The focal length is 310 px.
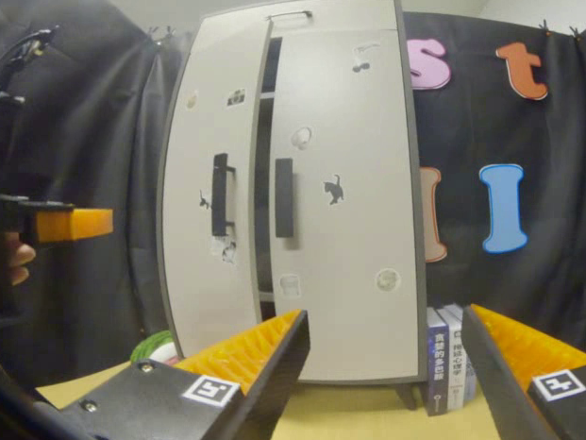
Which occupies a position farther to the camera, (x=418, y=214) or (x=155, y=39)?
(x=155, y=39)

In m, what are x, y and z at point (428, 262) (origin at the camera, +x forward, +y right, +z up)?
(0.847, 0.406, -0.155)

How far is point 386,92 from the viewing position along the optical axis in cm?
51.6

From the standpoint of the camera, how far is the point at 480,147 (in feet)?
2.59

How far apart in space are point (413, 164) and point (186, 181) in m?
0.46

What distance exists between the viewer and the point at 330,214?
0.54m

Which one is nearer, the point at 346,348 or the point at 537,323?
the point at 346,348

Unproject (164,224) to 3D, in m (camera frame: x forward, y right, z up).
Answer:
(0.615, -0.281, -0.017)

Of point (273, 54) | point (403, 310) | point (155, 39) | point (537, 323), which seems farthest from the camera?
point (155, 39)

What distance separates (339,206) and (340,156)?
0.10m

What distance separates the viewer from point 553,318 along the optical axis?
2.448 feet

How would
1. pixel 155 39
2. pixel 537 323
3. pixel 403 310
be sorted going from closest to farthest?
pixel 403 310 < pixel 537 323 < pixel 155 39

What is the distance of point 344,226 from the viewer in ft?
1.73

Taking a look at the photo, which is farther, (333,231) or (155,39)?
(155,39)

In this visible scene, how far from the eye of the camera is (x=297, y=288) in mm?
546

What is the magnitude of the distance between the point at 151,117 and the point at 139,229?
45.3 centimetres

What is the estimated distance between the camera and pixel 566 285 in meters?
0.73

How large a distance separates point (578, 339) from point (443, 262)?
761mm

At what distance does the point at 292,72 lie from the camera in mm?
569

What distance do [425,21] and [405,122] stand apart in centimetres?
75.3

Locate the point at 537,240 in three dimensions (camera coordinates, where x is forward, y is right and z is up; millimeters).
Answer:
(752, 784, -102)

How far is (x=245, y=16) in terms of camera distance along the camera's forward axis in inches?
24.63

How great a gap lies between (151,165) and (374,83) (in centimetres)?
82.8
